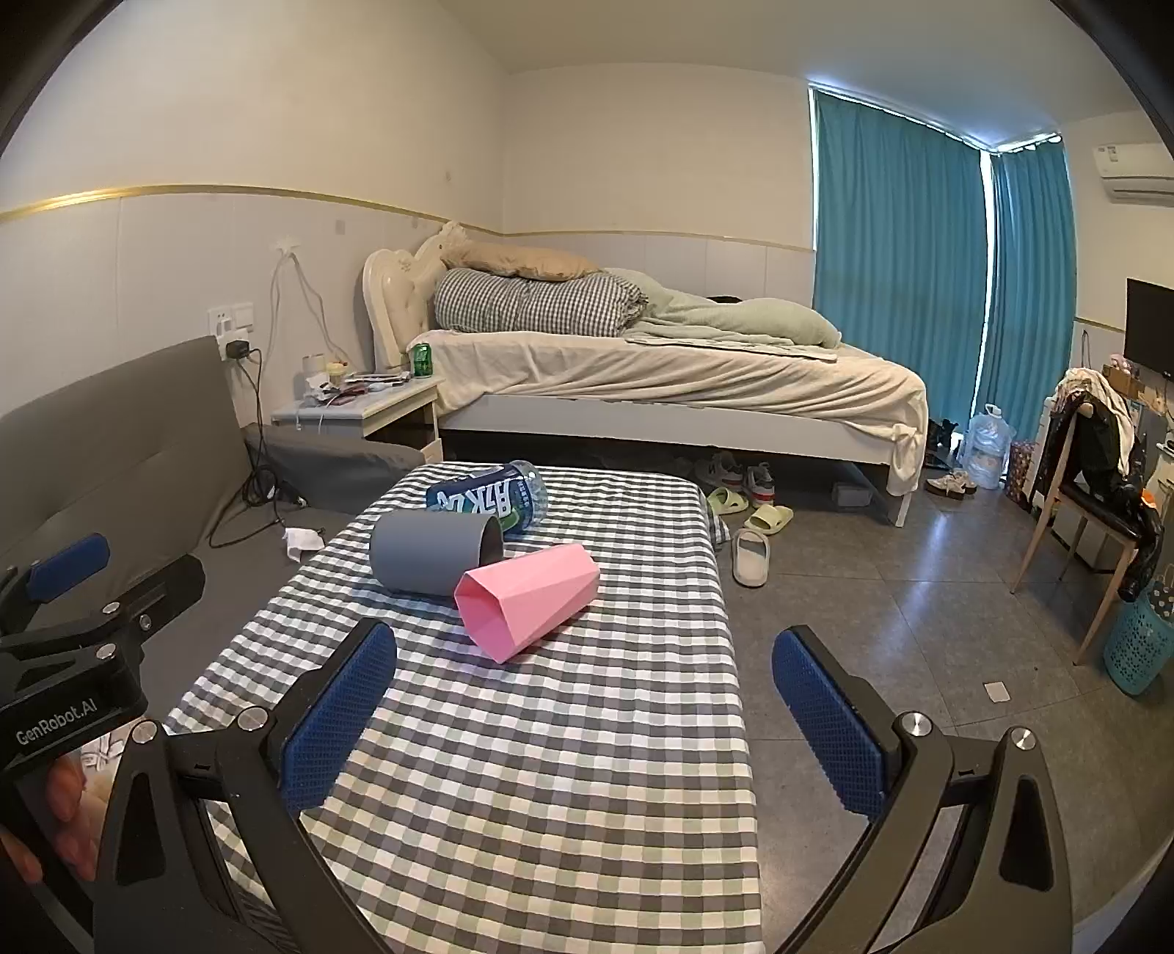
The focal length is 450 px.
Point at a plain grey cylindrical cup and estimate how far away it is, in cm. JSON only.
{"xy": [422, 551], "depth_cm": 33.5}
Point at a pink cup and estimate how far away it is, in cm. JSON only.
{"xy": [511, 601], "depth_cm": 28.1}
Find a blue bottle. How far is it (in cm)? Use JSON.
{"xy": [511, 492], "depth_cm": 43.5}
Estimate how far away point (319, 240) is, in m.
1.178
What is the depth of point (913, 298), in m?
2.343
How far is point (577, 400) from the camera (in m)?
1.532
